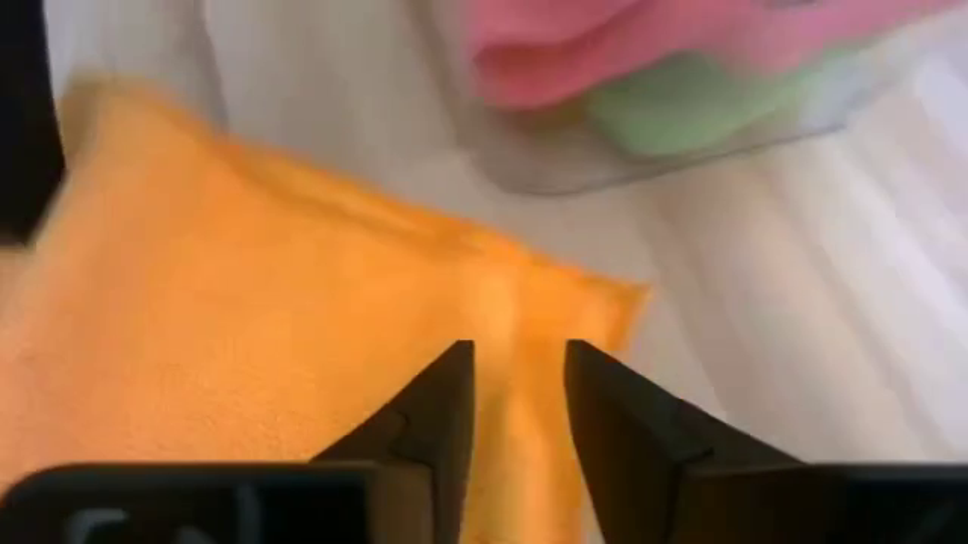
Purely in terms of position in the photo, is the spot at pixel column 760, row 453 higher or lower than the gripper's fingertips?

Lower

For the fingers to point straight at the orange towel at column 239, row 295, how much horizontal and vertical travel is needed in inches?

3.1 inches left; 0.1 inches up

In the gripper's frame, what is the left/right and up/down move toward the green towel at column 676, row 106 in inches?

1.9 inches right; 2.0 inches up

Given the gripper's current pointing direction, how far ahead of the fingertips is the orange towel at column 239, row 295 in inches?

Approx. 1.2 inches

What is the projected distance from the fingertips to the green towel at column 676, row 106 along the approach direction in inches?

Approx. 2.3 inches

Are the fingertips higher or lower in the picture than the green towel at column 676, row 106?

Lower

